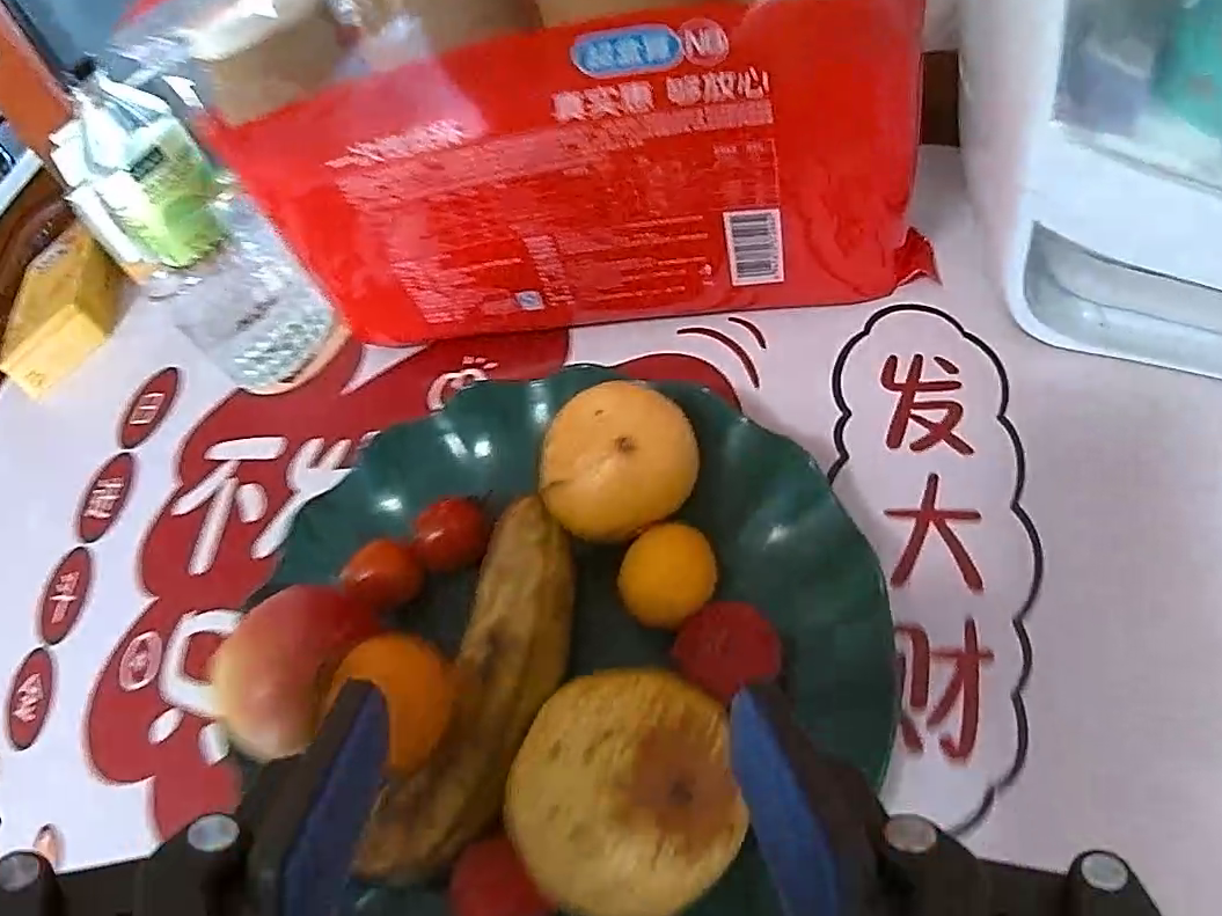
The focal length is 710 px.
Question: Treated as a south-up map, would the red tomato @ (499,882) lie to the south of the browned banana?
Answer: no

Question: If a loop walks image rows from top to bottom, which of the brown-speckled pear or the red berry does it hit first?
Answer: the red berry

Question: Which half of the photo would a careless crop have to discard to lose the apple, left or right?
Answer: left

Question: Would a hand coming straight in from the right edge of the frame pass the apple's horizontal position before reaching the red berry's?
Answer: no

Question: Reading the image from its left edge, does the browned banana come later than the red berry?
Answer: no

